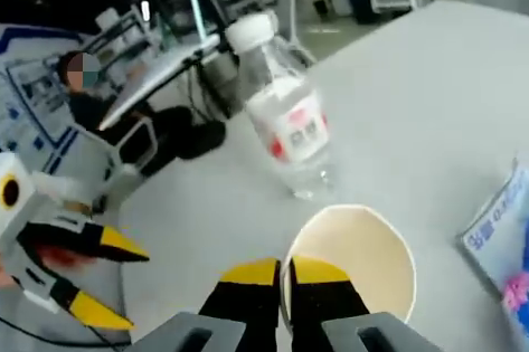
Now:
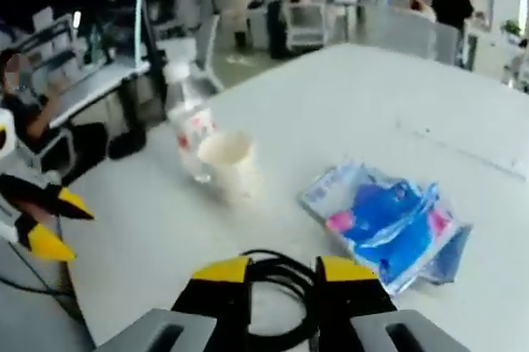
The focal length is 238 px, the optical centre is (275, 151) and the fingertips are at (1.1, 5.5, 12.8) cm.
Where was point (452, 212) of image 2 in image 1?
out of view
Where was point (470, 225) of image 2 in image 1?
out of view
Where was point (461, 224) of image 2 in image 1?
out of view
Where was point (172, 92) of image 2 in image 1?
[250, 70]
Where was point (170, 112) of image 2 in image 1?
[251, 101]
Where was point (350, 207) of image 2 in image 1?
[520, 256]
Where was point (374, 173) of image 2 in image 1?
out of view
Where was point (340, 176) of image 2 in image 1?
[512, 200]
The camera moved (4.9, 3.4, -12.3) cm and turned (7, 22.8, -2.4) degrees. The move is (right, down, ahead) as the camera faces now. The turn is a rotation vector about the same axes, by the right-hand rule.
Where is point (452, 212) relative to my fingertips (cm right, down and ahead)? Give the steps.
Match in image 1: out of view, so can't triangulate
Depth ≈ 23.8 cm
Right of the camera ≈ 22.9 cm
Down from the camera ≈ 8.0 cm
Offset = (right, down, depth) − fingertips = (22.9, 8.0, 23.8) − (1.1, 5.5, 12.8) = (21.8, 2.5, 11.0) cm
Would closing now pinch that exact spot? no
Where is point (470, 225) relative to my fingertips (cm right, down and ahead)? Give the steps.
Match in image 1: out of view, so can't triangulate
Depth ≈ 19.7 cm
Right of the camera ≈ 22.6 cm
Down from the camera ≈ 8.6 cm
Offset = (right, down, depth) − fingertips = (22.6, 8.6, 19.7) − (1.1, 5.5, 12.8) = (21.5, 3.1, 6.9) cm
Would closing now pinch that exact spot? no
